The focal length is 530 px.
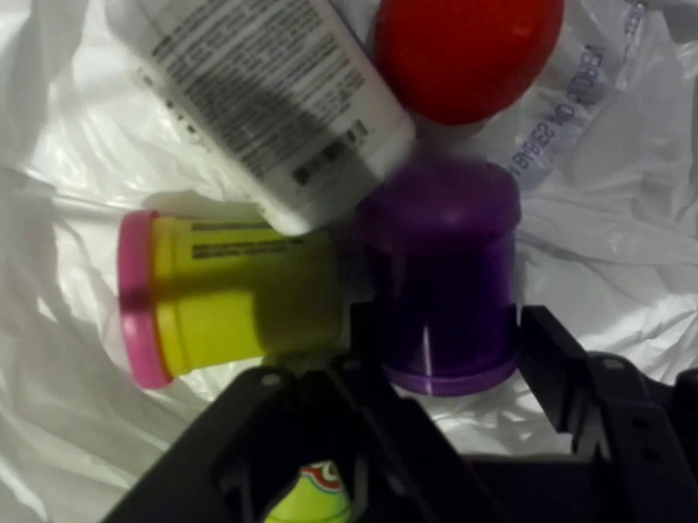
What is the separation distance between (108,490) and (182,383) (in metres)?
0.039

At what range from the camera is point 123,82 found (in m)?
0.139

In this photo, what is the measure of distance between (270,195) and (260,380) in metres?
0.040

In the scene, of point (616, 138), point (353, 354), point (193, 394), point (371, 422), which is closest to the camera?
point (371, 422)

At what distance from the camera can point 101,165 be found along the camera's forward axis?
14.8cm

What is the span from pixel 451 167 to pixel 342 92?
4.3 cm

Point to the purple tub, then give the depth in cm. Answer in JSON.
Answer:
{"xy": [442, 280], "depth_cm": 13.6}

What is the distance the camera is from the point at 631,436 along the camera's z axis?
0.303ft

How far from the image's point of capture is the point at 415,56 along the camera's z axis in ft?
0.380

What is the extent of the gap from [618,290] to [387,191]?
0.094 meters

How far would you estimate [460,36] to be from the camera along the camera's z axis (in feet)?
0.366

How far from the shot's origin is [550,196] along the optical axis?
165mm

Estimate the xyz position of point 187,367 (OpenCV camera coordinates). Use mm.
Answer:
(-43, 28, 143)

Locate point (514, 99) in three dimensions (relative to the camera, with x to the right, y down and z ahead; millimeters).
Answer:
(39, -38, 126)

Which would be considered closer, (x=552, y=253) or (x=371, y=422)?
(x=371, y=422)

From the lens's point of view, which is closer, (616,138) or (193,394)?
(616,138)

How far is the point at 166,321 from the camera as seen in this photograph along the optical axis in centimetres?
13.5

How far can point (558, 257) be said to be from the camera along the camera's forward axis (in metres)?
0.173
